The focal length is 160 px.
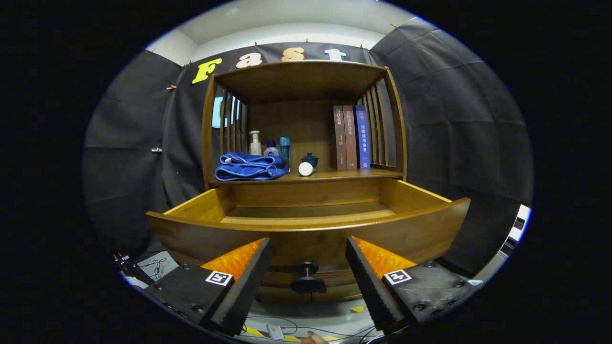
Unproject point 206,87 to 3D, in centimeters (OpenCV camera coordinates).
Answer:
(-84.6, -86.4, 86.1)

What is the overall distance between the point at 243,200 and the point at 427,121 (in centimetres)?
106.2

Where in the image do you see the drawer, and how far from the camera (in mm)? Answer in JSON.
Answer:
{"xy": [306, 234], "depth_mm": 140}

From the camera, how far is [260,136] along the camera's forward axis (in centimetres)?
68.9

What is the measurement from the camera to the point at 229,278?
0.062m

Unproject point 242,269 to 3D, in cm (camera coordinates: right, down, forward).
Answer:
(-4.5, 7.1, 8.2)

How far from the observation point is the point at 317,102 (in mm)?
657

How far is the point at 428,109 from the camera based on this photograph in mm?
638

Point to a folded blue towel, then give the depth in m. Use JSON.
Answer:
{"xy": [249, 166], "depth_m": 0.379}

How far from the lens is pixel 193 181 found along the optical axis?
101.6cm

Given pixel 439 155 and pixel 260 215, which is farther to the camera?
pixel 439 155

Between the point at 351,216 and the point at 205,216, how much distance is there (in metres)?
0.374

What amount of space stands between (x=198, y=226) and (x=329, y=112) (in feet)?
2.328

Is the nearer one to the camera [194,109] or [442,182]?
[442,182]

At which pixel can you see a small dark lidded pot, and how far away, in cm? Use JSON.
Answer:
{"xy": [310, 158], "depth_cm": 58.4}

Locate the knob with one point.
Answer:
(308, 277)

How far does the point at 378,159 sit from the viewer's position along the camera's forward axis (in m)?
0.513

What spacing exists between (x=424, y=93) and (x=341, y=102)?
1.978ft

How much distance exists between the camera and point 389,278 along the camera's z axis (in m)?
0.061

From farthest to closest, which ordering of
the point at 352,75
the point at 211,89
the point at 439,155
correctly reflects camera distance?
the point at 439,155
the point at 352,75
the point at 211,89

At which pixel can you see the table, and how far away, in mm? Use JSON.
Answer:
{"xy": [334, 176], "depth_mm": 395}

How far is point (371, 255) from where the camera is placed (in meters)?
0.101
